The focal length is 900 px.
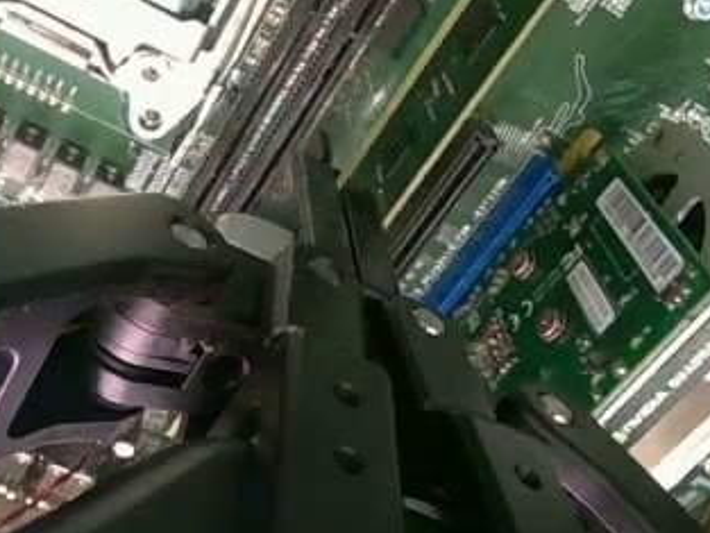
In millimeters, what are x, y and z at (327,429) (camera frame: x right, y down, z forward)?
(-3, 16, 90)

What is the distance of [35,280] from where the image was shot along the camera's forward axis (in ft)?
0.301

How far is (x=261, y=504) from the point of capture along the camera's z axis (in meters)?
0.079

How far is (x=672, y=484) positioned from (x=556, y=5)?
0.140 meters

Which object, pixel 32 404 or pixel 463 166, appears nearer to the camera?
pixel 32 404

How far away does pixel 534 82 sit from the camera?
0.209 metres

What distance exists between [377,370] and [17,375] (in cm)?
4.1

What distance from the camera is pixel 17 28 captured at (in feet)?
0.614

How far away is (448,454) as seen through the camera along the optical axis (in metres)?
0.105

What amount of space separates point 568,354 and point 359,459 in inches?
3.97

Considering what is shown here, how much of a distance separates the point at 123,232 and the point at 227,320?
0.018m

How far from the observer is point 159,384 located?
0.113 m

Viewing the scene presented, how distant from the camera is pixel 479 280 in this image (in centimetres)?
22.1

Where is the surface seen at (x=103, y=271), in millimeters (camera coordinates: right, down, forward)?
(-29, 1, 101)

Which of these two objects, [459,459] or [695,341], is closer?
[459,459]

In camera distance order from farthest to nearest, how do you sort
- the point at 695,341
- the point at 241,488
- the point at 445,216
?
the point at 445,216 → the point at 695,341 → the point at 241,488

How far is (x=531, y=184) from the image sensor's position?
21.4cm

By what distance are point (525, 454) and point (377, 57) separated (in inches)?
4.50

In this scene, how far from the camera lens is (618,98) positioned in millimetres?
212

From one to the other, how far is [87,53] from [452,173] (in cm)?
8.7

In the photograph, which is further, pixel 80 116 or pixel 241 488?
pixel 80 116

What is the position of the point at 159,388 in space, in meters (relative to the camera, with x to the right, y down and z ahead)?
(-0.025, 0.016, 0.112)

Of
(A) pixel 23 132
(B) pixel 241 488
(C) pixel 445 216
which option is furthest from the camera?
(C) pixel 445 216
